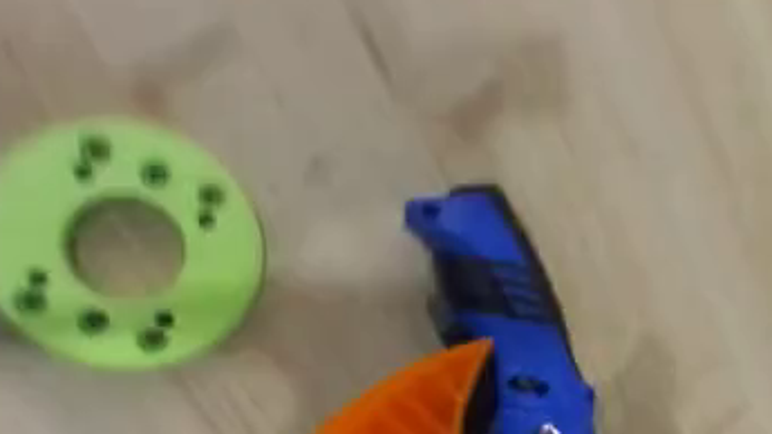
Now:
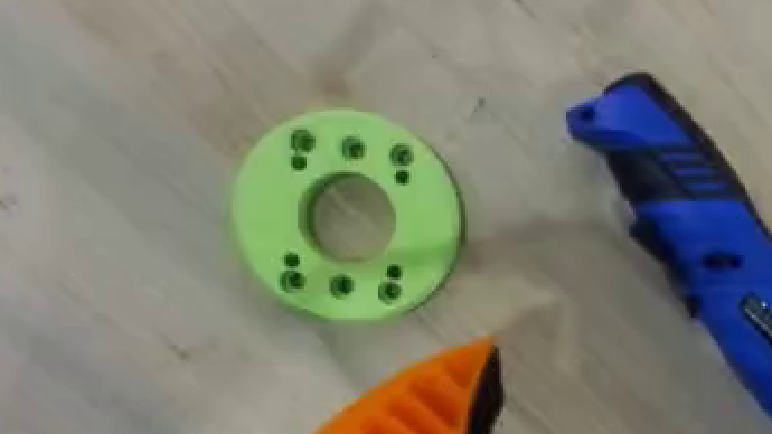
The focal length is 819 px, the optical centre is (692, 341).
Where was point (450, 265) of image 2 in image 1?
[235, 326]
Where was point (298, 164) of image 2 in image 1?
[81, 172]
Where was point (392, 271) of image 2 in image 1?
[163, 319]
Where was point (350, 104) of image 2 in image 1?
[164, 123]
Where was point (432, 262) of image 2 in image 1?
[214, 319]
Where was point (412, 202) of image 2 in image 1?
[209, 249]
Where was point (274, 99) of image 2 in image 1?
[70, 92]
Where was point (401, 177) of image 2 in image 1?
[204, 219]
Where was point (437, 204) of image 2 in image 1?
[238, 258]
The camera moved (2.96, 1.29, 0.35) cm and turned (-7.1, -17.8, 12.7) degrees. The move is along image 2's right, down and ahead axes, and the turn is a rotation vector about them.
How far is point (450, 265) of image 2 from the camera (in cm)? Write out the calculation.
In image 1: (235, 326)
Lens distortion: small
Without the rotation = (235, 326) rotated by (7.1, 17.8, -12.7) degrees = (521, 295)
Parallax in x = 521 - 450 = 71 px
Pixels from centre = 521 - 692 = -171 px
Depth = (focal length * move right - pixels from centre * move ahead) / parallax = (819 * 2.96 - (-171) * 0.35) / 71 = (2424.24 - (-59.85)) / 71 = 2484.09 / 71 = 35.0 cm
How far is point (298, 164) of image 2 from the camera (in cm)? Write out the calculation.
In image 1: (81, 172)
Lens distortion: small
Without the rotation = (81, 172) rotated by (7.1, 17.8, -12.7) degrees = (374, 195)
Parallax in x = 374 - 298 = 76 px
Pixels from centre = 374 - 692 = -318 px
Depth = (focal length * move right - pixels from centre * move ahead) / parallax = (819 * 2.96 - (-318) * 0.35) / 76 = (2424.24 - (-111.3)) / 76 = 2535.54 / 76 = 33.4 cm
